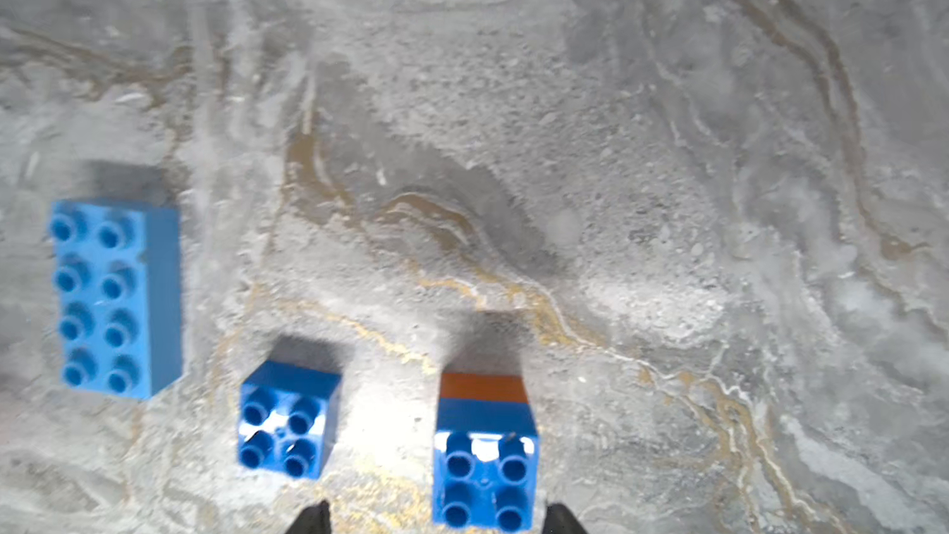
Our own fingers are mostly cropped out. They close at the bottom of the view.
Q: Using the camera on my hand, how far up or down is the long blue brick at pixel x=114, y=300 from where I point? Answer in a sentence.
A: The long blue brick at pixel x=114, y=300 is 2.2 centimeters up.
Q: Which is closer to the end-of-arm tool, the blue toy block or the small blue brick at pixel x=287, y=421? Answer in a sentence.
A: The blue toy block is nearest.
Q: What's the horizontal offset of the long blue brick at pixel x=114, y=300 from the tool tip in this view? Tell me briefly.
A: About 10.9 centimeters left.
